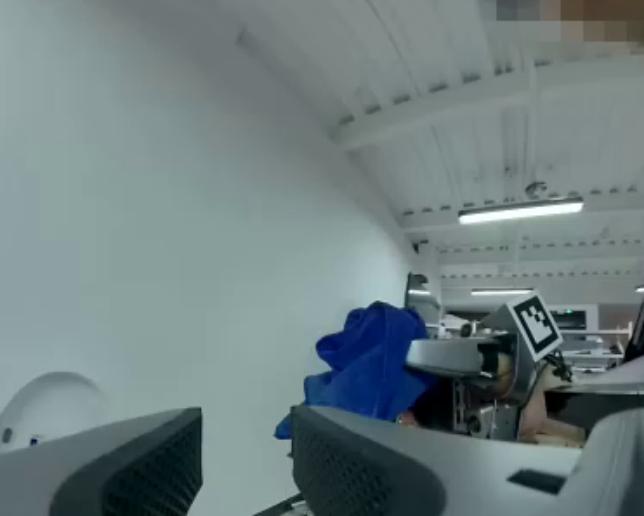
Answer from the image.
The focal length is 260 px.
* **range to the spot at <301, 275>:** 1.47 m
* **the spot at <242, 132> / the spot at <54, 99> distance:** 0.85 m
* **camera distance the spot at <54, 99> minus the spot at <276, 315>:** -0.77 m
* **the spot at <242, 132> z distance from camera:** 1.22 m
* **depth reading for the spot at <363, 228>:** 2.32 m
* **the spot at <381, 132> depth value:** 1.97 m
